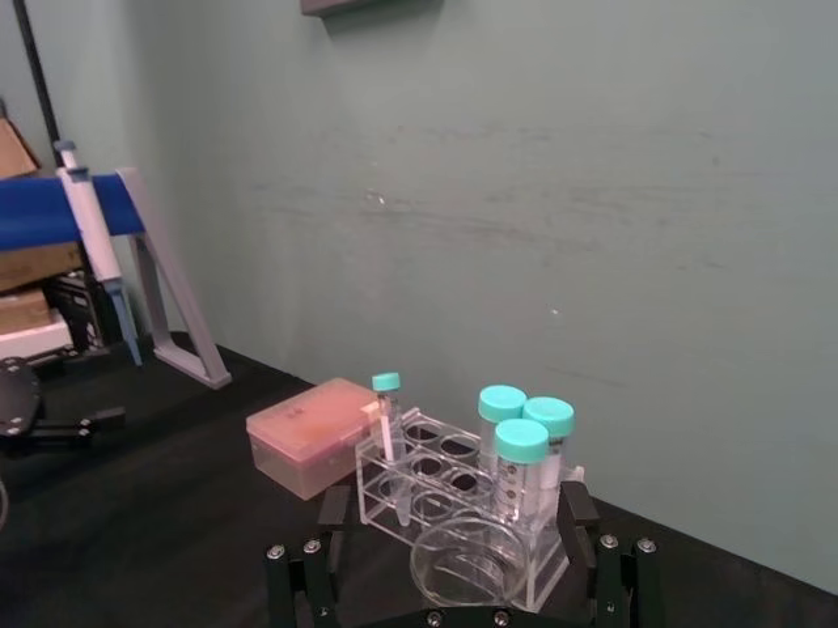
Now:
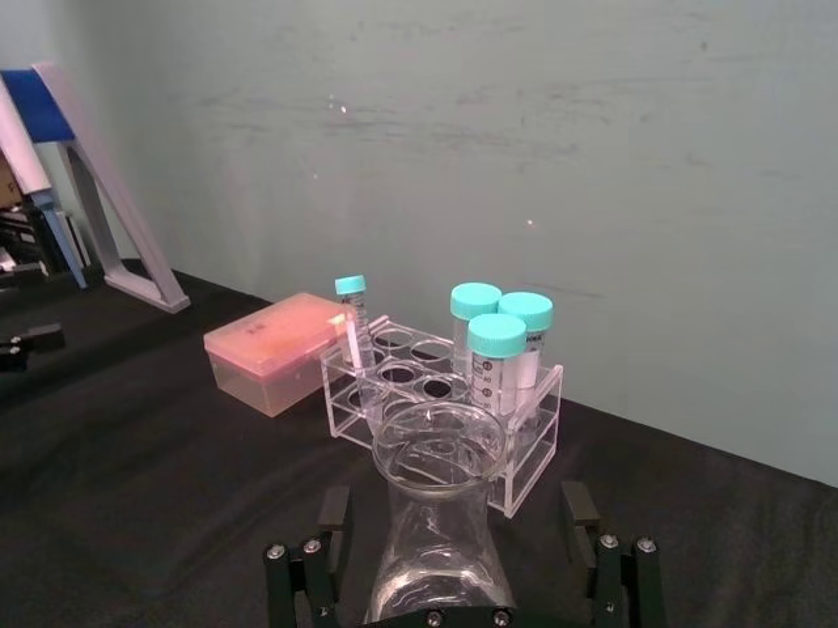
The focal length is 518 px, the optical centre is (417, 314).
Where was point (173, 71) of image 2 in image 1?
[228, 160]
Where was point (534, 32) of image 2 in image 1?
[559, 142]
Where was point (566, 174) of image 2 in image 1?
[589, 269]
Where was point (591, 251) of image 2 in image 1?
[614, 342]
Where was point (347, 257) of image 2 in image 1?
[378, 334]
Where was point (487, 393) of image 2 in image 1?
[511, 495]
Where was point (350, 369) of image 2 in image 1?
[382, 461]
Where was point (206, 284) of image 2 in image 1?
[244, 359]
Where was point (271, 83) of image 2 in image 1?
[316, 174]
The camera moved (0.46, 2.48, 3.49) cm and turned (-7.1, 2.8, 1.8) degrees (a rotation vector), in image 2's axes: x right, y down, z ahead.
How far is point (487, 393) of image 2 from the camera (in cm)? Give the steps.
Match in image 1: (511, 495)
Lens distortion: small
Without the rotation = (511, 495) rotated by (7.1, -2.8, -1.8) degrees = (487, 422)
Disparity in y = 422 − 393 = 29 px
Pixels from centre = 422 − 314 = 108 px
Depth = (focal length × move down − pixels from centre × move ahead) ÷ disparity = (518 × 2.48 − 108 × 3.49) ÷ 29 = (1284.64 − 376.92) ÷ 29 = 907.72 ÷ 29 = 31.3 cm
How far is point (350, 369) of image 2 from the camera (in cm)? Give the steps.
Match in image 1: (382, 461)
Lens distortion: small
Without the rotation = (382, 461) rotated by (7.1, -2.8, -1.8) degrees = (361, 396)
Disparity in y = 396 − 369 = 27 px
Pixels from centre = 396 − 314 = 82 px
Depth = (focal length × move down − pixels from centre × move ahead) ÷ disparity = (518 × 2.48 − 82 × 3.49) ÷ 27 = (1284.64 − 286.18) ÷ 27 = 998.46 ÷ 27 = 37.0 cm
